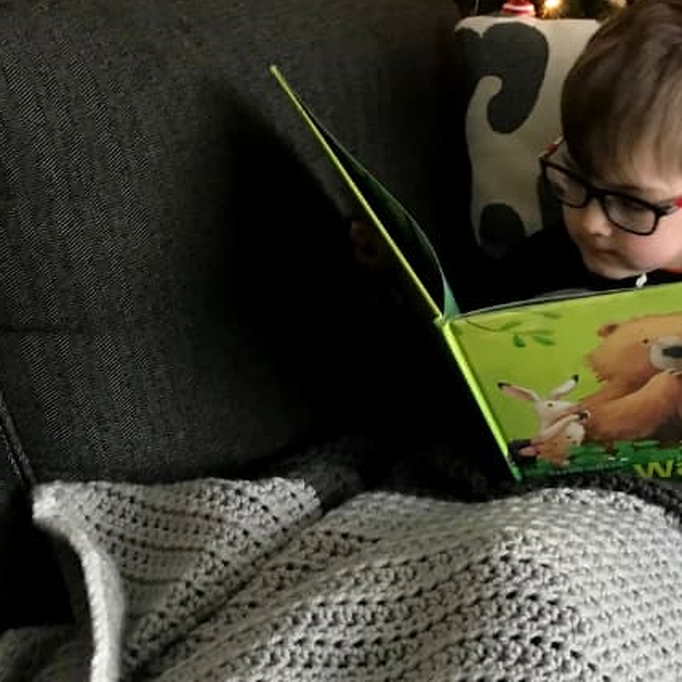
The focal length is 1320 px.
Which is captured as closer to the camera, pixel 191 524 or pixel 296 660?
pixel 296 660

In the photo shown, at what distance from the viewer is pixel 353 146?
1.20m

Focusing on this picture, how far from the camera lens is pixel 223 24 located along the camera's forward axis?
1.11 meters

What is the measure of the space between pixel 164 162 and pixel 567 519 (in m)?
0.42

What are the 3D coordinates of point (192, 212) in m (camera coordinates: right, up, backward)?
(-0.11, 0.10, -1.04)

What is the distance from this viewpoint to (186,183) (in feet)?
3.42

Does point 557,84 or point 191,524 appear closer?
point 191,524

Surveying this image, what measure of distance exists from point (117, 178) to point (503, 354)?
0.32 metres

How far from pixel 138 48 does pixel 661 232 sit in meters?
0.44

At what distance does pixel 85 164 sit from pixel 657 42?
46cm

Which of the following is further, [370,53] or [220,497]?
[370,53]

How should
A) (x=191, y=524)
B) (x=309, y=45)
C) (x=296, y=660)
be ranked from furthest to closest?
1. (x=309, y=45)
2. (x=191, y=524)
3. (x=296, y=660)

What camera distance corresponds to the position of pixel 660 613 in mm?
826

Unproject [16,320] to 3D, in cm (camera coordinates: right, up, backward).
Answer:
(-24, 1, -99)

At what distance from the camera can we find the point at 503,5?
6.37ft

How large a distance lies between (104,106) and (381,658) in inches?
18.4

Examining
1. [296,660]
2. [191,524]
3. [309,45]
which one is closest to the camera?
[296,660]

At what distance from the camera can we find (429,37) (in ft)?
4.31

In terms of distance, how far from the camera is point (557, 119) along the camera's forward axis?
1.25 metres

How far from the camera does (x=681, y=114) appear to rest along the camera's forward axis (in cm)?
103

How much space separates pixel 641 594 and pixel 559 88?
0.59 m

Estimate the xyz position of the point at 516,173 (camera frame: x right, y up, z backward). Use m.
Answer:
(0.17, 0.16, -1.27)

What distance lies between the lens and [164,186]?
1030 mm
